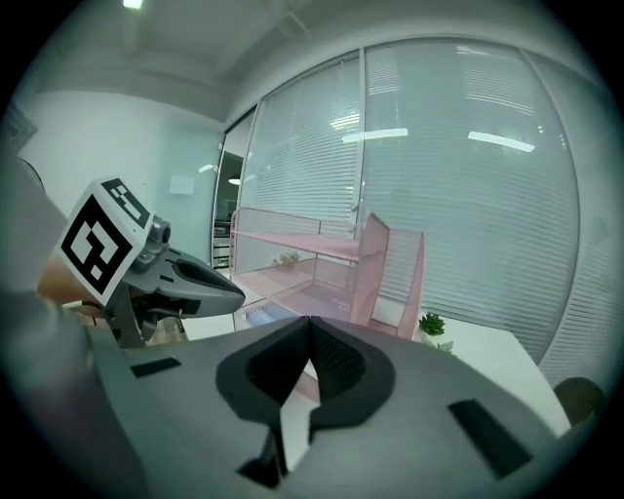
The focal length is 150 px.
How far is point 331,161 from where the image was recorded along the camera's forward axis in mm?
716

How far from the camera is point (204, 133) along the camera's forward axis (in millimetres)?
1438

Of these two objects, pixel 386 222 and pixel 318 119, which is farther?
pixel 318 119

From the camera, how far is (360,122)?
602mm

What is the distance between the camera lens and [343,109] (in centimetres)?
65.3

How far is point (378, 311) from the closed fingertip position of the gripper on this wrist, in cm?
49.8

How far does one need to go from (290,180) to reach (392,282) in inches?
32.14

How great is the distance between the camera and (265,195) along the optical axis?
3.424 ft

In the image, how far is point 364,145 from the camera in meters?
0.605

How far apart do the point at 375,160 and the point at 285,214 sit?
0.523 meters

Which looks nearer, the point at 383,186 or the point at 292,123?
the point at 383,186

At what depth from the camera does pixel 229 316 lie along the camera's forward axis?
34.9cm

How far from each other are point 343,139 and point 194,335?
38.01 inches

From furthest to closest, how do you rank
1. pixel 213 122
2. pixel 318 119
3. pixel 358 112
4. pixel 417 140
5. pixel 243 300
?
1. pixel 213 122
2. pixel 318 119
3. pixel 358 112
4. pixel 417 140
5. pixel 243 300

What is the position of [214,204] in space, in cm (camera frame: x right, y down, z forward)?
(-137.5, -57.2, 179.3)

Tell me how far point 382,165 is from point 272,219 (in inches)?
21.79

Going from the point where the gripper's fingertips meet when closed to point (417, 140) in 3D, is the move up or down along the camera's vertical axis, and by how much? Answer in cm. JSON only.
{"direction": "up", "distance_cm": 49.4}

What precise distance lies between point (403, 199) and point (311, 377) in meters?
0.647

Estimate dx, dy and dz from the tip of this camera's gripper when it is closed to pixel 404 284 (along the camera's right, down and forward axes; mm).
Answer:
(384, 108, 436)

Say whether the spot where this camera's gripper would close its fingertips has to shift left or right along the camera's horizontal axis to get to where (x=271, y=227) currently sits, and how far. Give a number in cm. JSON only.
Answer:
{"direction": "left", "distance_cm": 8.3}

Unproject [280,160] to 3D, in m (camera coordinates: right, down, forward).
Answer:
(-0.230, -0.603, 0.951)

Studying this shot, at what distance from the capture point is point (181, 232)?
1494mm

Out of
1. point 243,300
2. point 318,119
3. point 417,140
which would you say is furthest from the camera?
point 318,119

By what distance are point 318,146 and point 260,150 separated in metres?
0.626

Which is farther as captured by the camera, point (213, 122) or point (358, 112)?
point (213, 122)

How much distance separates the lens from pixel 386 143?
1.786 feet

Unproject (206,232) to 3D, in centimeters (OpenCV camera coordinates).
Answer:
(-147.4, -17.7, 177.9)
